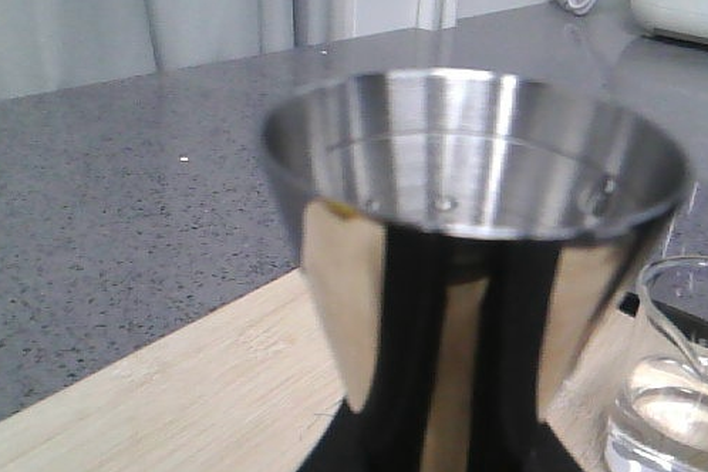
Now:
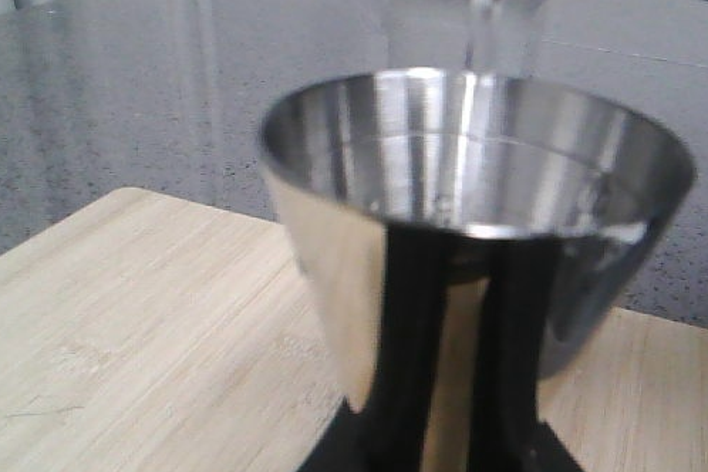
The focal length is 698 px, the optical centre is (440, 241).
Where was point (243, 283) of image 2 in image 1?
hidden
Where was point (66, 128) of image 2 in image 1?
hidden
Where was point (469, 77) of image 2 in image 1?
moved
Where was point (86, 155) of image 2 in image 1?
hidden
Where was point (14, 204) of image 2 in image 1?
hidden
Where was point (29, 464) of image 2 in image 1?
hidden
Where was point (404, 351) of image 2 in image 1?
on the gripper
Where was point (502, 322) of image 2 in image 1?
on the gripper
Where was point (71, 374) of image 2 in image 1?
hidden
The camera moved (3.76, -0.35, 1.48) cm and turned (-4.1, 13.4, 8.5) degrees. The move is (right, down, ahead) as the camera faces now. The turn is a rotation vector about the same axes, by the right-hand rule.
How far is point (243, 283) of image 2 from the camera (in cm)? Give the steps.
Same point in image 1: hidden, so can't triangulate
Estimated depth ≈ 26.8 cm
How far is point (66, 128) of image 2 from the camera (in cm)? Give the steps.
Same point in image 1: hidden, so can't triangulate
Estimated depth ≈ 41.9 cm
